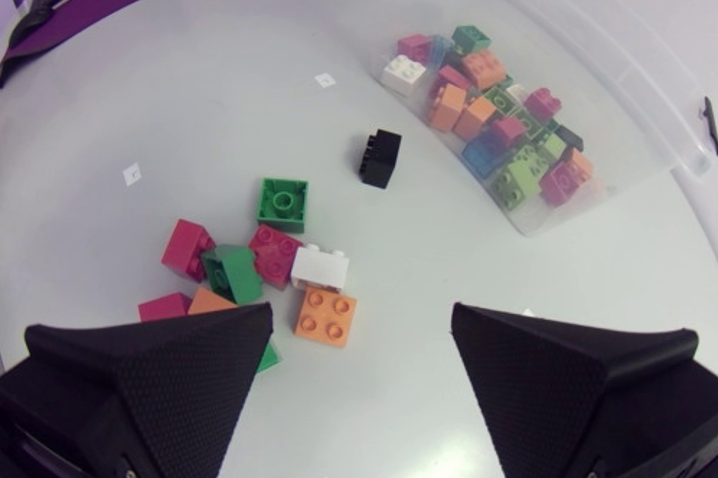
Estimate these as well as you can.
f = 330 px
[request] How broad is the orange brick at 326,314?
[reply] 3.0 centimeters
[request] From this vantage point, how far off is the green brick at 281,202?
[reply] 22.3 centimeters
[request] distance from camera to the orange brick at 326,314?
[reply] 19.1 centimeters
